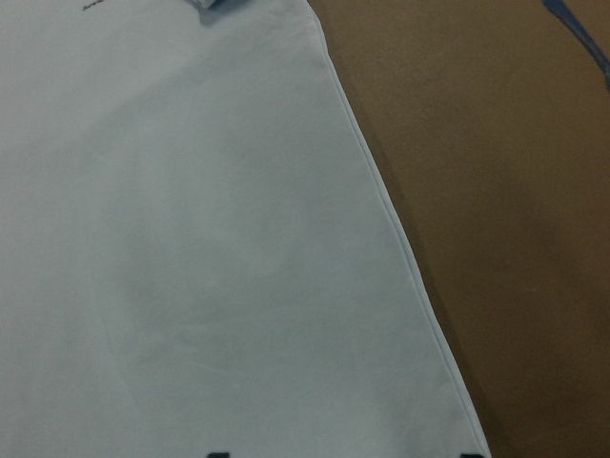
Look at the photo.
Who's farther from the camera here, pixel <203, 117> or pixel <327, 437>? Answer in JSON.
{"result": "pixel <203, 117>"}

Give me the depth of pixel <174, 283>. In centimetres, please. No need to be exact. Answer in JSON.
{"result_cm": 27}

Next, the distance between pixel <72, 102> and pixel <174, 283>. In centimetres, please. No need to be exact. Answer in JSON.
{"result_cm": 19}

Tell me: pixel <312, 86> or pixel <72, 102>, which is nearer the camera? Answer in JSON.
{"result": "pixel <312, 86>"}

Give me the depth of pixel <203, 159>. In centimetres, please. No need to be exact. Answer in JSON.
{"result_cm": 30}

What's the depth to pixel <107, 275>? In centimetres, please. No need to be exact. Answer in JSON.
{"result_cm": 29}

